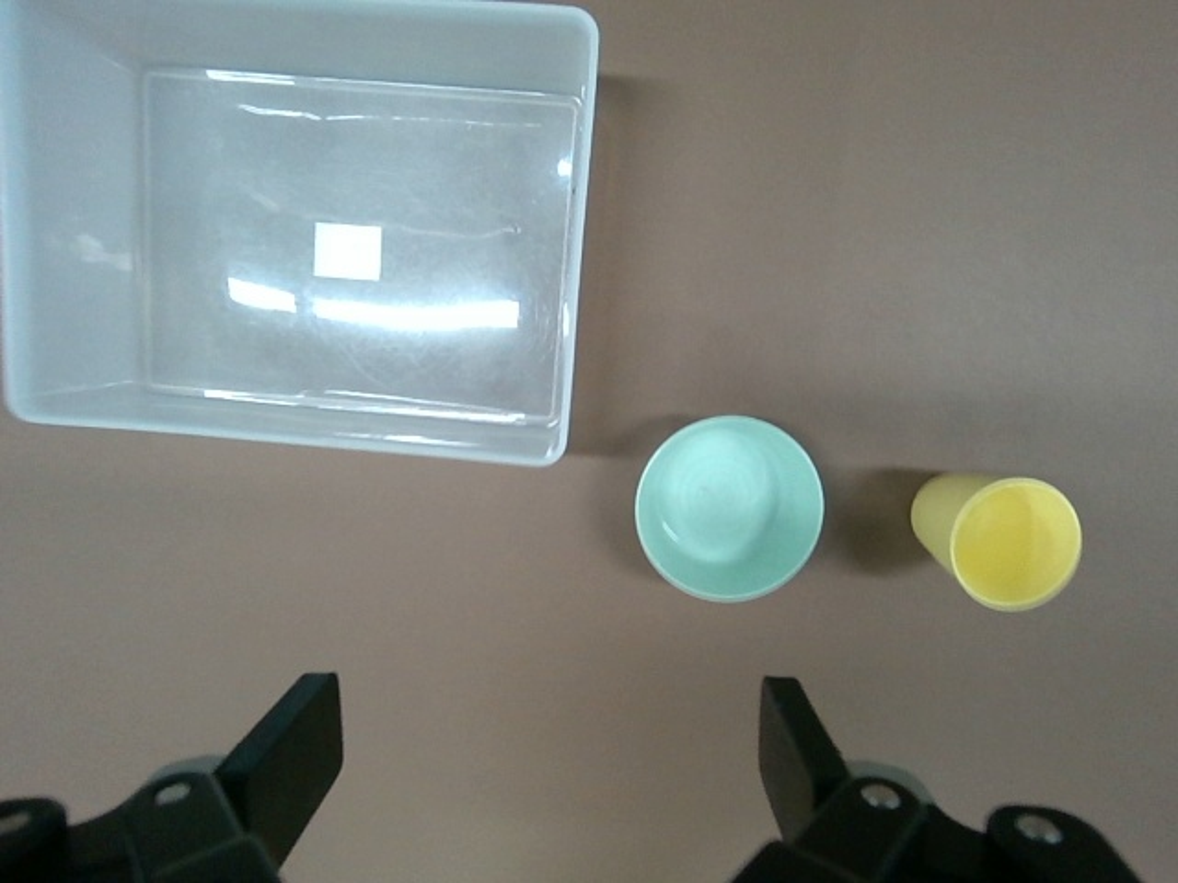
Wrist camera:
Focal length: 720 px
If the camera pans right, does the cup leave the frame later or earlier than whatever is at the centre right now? later
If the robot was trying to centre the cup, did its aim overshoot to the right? no
